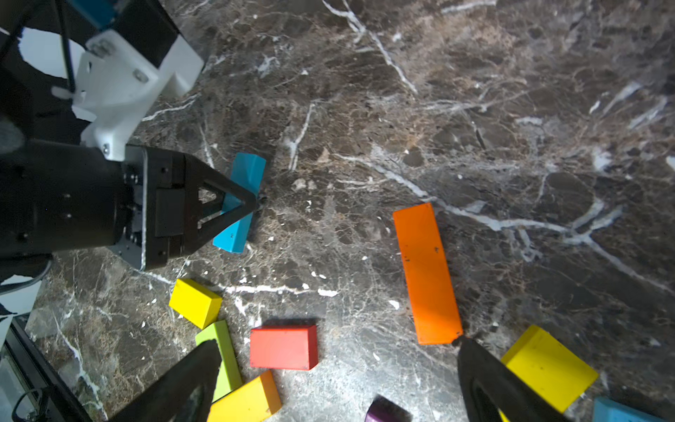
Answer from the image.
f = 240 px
What would you say the width of the orange block at (x=423, y=255) is in centimeters? Leave out the unit.
2.9
Could you tell me how far apart the orange block at (x=423, y=255) and the red bar at (x=282, y=346) really are in centimeters? Leave out the unit.
13.5
Out of the orange block at (x=423, y=255) and the red bar at (x=282, y=346), which is closer in?
orange block
